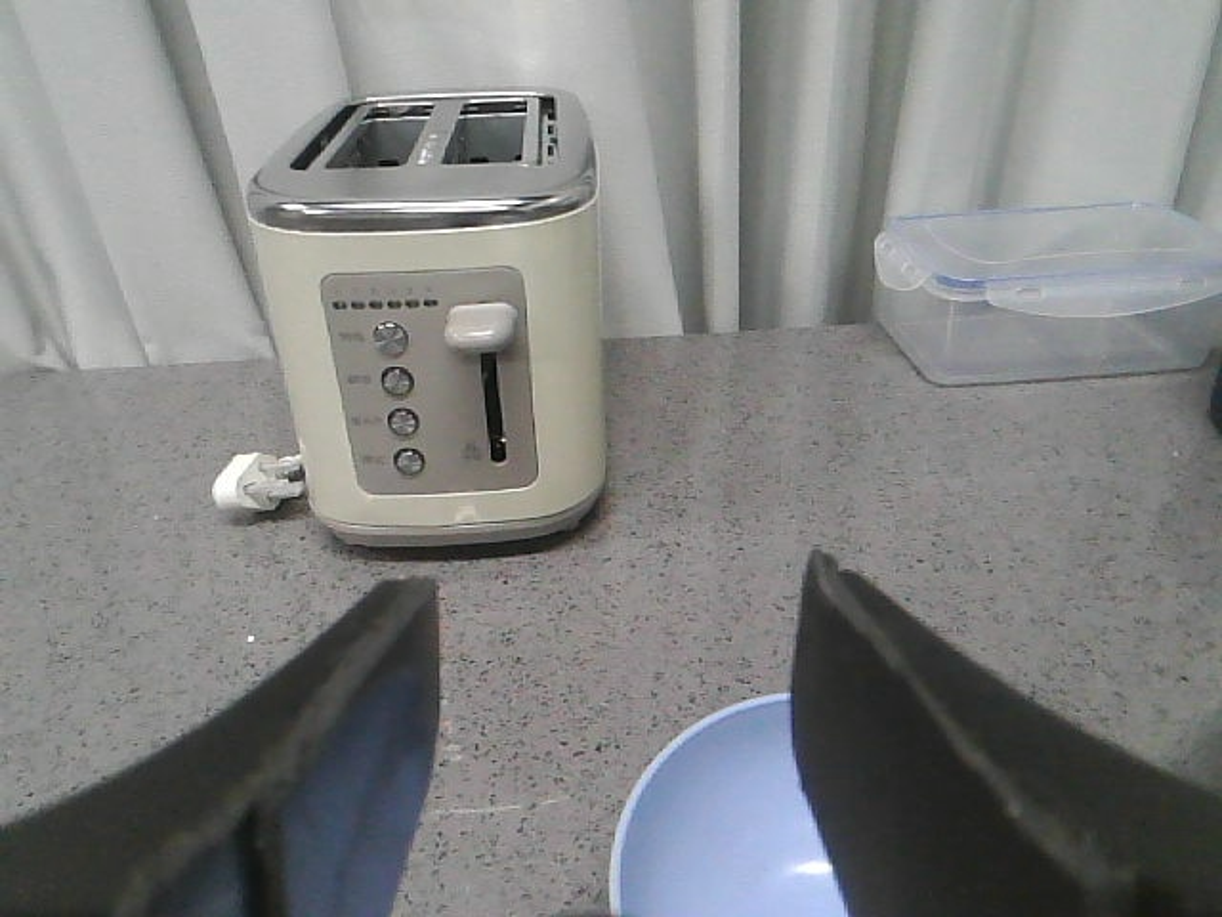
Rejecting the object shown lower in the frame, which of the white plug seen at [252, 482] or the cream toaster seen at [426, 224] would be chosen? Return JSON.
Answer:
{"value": "the cream toaster"}
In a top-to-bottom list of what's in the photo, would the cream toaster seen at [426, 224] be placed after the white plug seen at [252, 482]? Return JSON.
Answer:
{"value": "no"}
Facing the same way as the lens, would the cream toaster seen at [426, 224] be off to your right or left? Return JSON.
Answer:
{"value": "left"}
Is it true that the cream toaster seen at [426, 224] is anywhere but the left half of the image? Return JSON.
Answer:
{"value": "no"}
